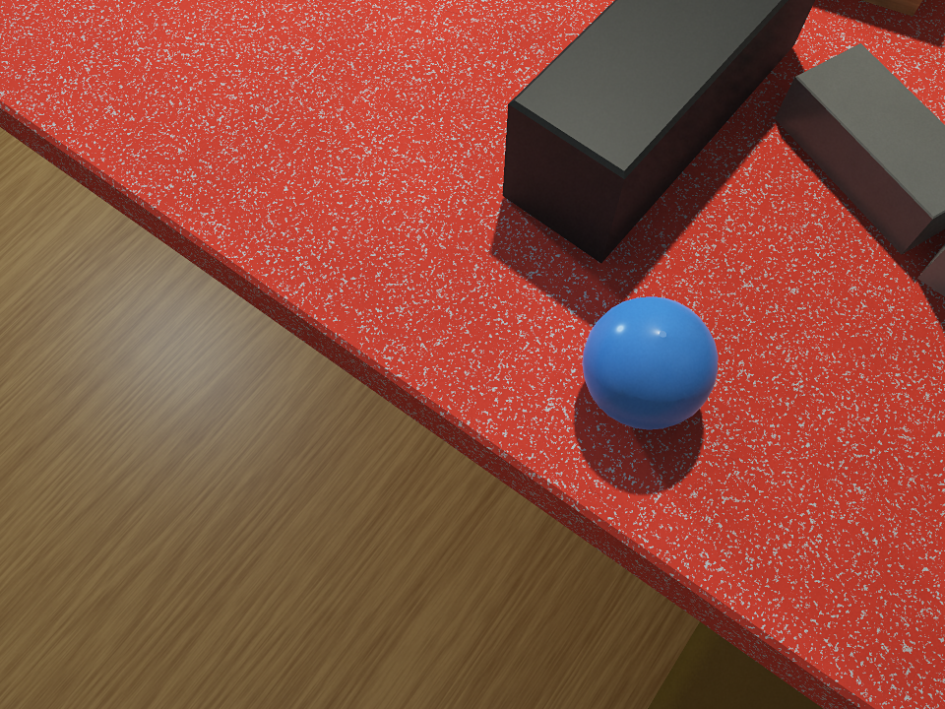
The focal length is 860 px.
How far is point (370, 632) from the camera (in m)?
1.150
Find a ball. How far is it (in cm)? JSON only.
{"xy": [650, 362], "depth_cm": 25.7}
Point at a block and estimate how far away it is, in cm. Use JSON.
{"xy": [872, 143], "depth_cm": 31.0}
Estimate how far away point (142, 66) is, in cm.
35.6
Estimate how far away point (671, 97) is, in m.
0.281
